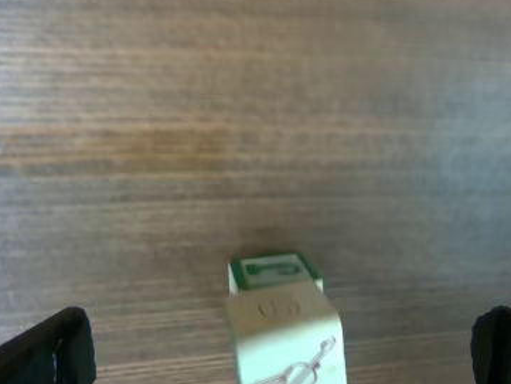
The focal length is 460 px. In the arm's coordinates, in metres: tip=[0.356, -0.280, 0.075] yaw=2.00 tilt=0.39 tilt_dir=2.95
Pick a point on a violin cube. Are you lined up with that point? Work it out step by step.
Violin cube: pixel (282, 316)
Going straight down, the gripper lands at: (237, 224)
Offset right in the image ≈ 0.007 m
Offset up in the image ≈ -0.014 m
Image right, in the arm's axes = (cos(yaw), sin(yaw)) = (cos(2.00), sin(2.00)) = (-0.416, 0.909)
Image up, in the arm's axes = (-sin(yaw), cos(yaw)) = (-0.909, -0.416)
Move = offset right × image right + offset up × image up = 0.007 × (-0.416, 0.909) + (-0.014) × (-0.909, -0.416) = (0.010, 0.012) m
New position = tip + move = (0.356, -0.280) + (0.010, 0.012) = (0.366, -0.268) m
Length of the move = √(0.010² + 0.012²) = 0.016 m
Lined up (within 0.02 m)? 0.016 < 0.02, so yes
